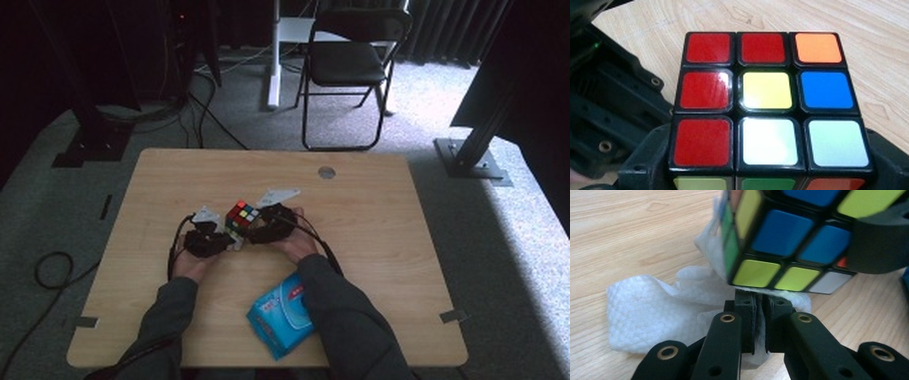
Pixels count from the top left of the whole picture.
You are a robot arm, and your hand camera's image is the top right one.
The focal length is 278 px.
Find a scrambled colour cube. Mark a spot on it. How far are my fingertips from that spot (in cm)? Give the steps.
Where the fingertips would meet: pixel (754, 147), depth ≈ 11.2 cm
Scrambled colour cube: pixel (769, 106), depth ≈ 7.8 cm
Ahead = object depth - fingertip depth = 7.8 - 11.2 = -3.4 cm
Right of the fingertips ≈ 0.2 cm
Down from the fingertips ≈ -1.3 cm
Distance = √(ahead² + right² + down²) = √((-3.4)² + 0.2² + (-1.3)²) = 3.6 cm
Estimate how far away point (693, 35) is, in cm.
9.2
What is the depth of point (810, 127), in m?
0.076
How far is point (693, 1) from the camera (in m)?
0.344
